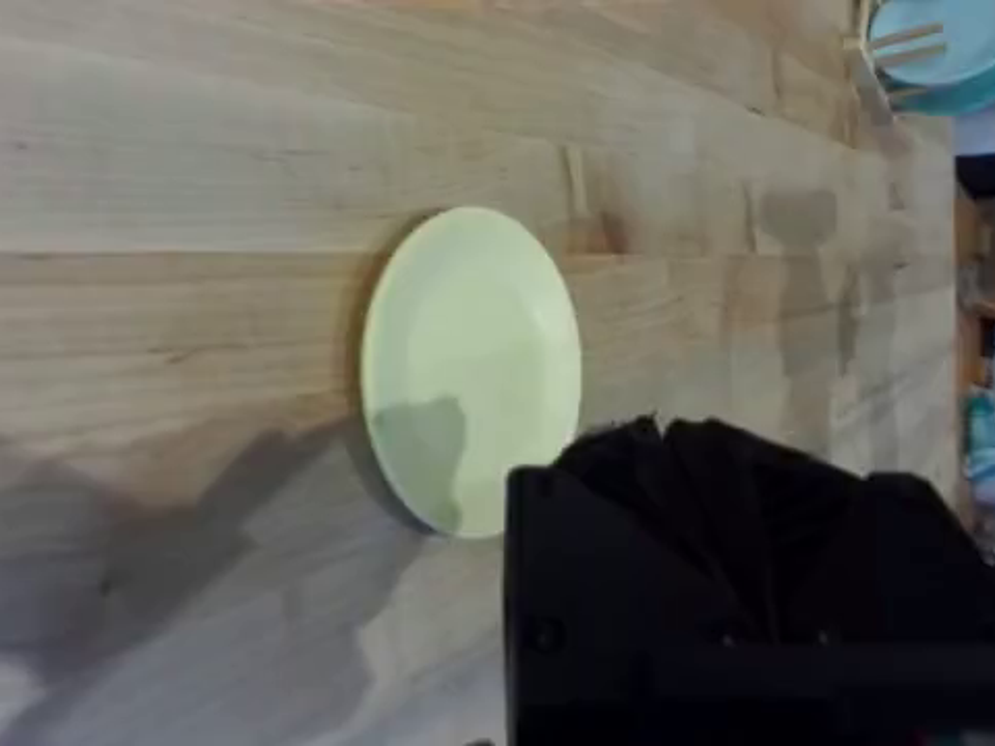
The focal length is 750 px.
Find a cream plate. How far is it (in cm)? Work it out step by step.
Pixel: (469, 342)
Endpoints: (470, 208), (470, 537)
Apparent span = 537 − 208 = 329 px
True span ≈ 11.5 cm
Distance from the camera = focal length × true span ÷ apparent span = 750 × 11.5 ÷ 329 = 26.2 cm
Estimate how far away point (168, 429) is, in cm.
18.4
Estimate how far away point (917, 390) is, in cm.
88.1
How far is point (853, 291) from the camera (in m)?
0.661
